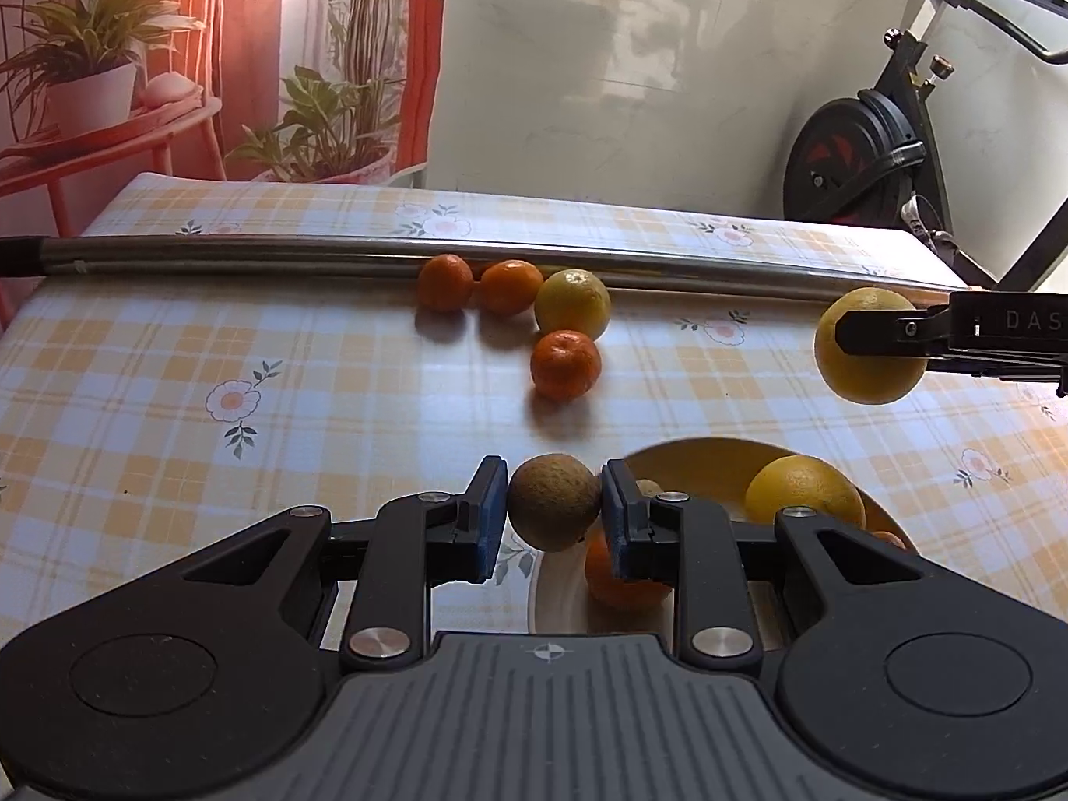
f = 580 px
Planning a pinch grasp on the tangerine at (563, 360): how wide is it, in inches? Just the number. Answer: 1.5
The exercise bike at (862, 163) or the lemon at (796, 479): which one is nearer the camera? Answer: lemon
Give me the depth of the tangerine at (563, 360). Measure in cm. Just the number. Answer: 31.0
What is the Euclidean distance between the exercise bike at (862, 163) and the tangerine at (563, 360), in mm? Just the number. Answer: 1219
